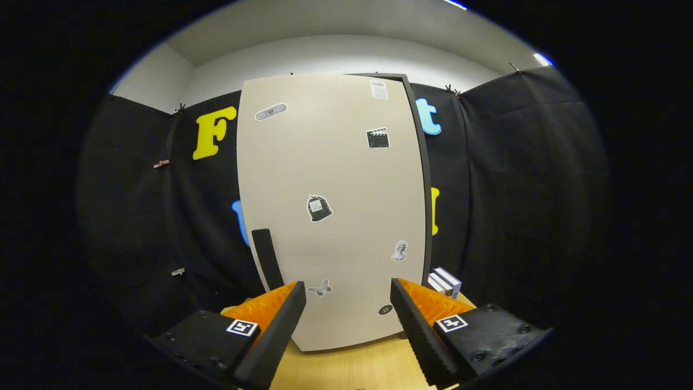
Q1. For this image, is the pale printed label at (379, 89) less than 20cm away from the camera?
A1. No

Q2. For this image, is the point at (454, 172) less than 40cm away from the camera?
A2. No

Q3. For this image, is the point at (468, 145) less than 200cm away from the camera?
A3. Yes

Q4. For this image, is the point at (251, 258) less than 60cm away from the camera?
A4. No

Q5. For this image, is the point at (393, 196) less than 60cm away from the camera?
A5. Yes

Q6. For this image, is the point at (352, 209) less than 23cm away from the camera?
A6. No

